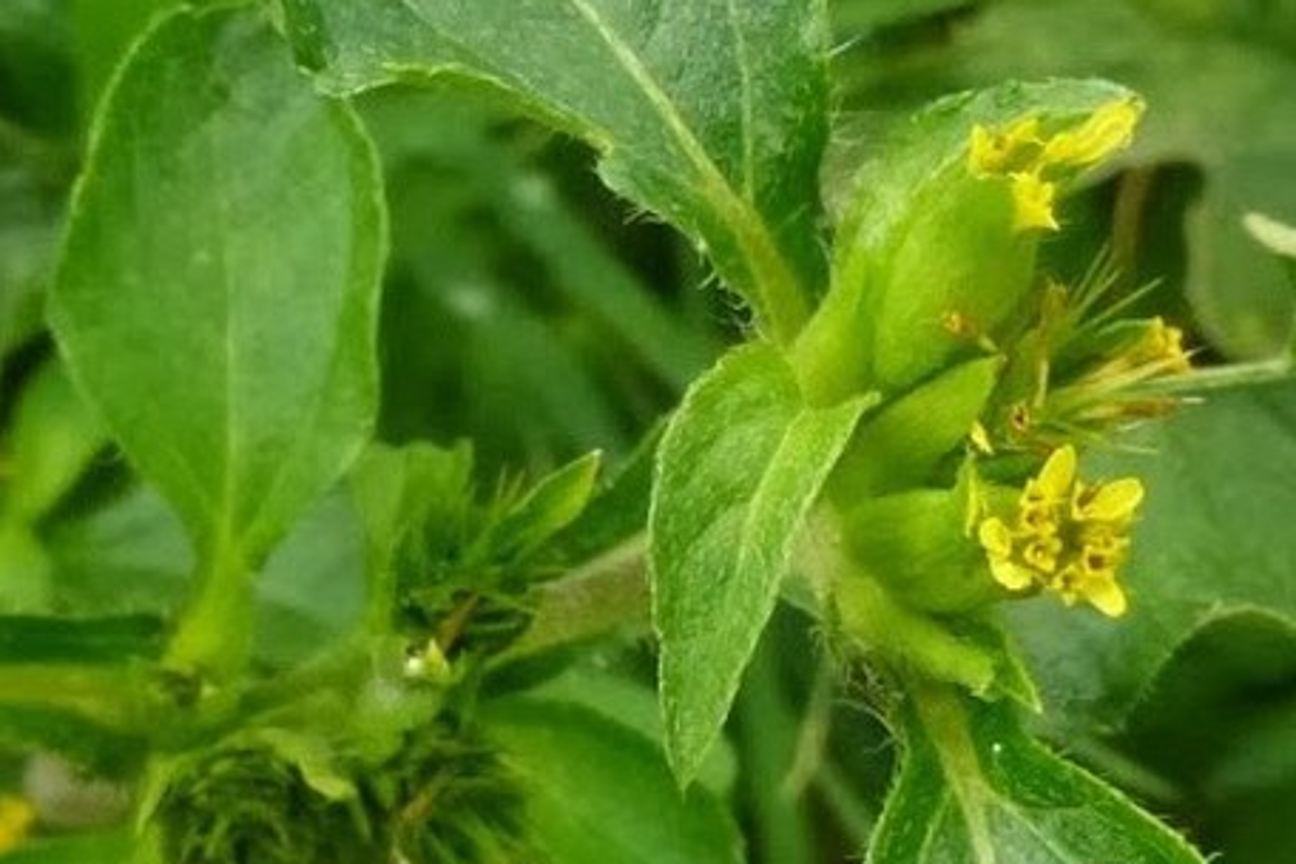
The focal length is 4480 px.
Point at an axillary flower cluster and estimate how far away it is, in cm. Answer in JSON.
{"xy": [979, 385], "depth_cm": 12.4}
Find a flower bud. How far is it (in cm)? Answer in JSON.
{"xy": [950, 231], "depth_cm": 12.4}
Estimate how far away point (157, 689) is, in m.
0.142
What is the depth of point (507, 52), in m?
0.131
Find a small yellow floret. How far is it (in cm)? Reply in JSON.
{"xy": [1067, 535], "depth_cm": 12.4}
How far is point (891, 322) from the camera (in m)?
0.126
